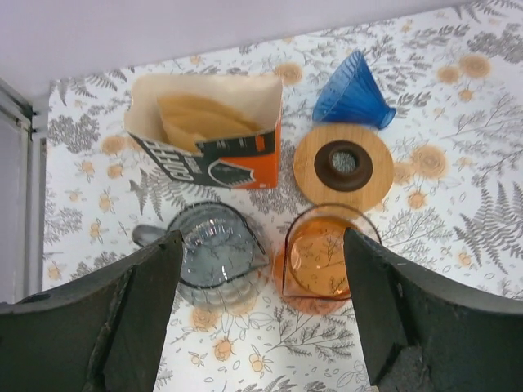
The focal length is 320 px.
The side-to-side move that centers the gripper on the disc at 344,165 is 96mm to the right.
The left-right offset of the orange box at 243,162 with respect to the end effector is 20mm to the left.
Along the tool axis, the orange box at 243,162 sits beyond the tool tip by 149mm.
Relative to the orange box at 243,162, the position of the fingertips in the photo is lower.
